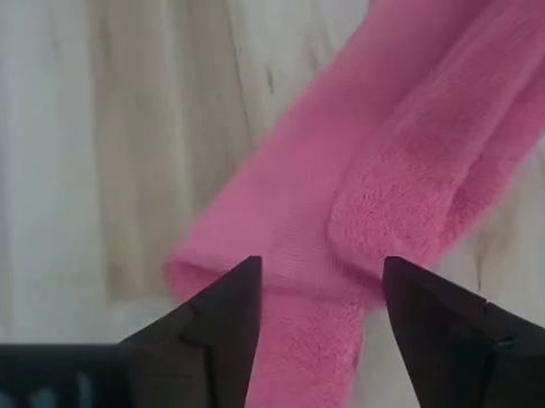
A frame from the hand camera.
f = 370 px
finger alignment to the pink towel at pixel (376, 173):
Right: 1.2 inches, then up: 0.4 inches
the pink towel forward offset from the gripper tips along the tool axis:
2.7 inches
